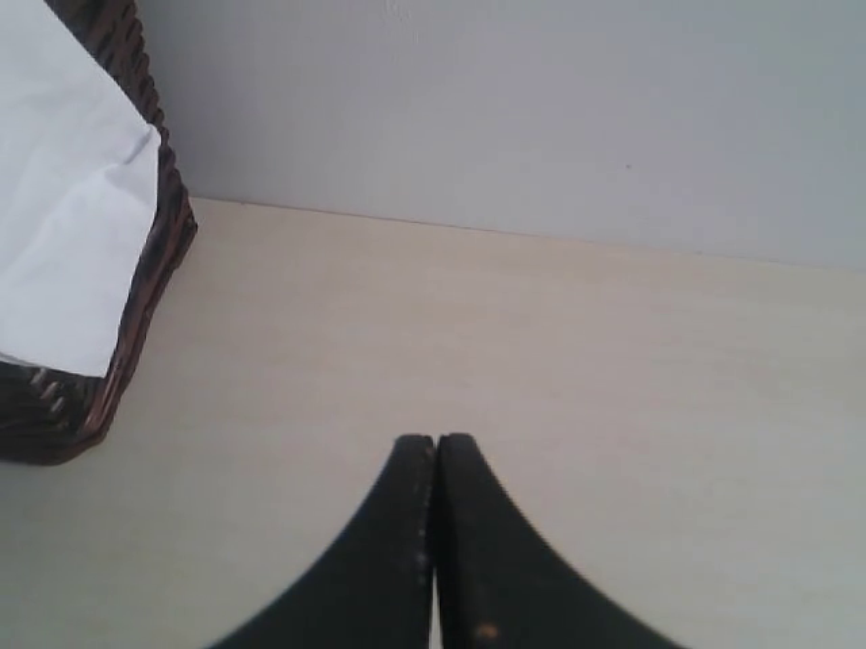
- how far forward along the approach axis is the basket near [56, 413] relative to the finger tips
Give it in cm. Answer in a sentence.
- The approach depth from the fingertips to the basket near [56, 413] is about 22.2 cm.
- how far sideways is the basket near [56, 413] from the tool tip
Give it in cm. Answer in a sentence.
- To line the gripper up with the basket near [56, 413], it needs to move 20.1 cm left.
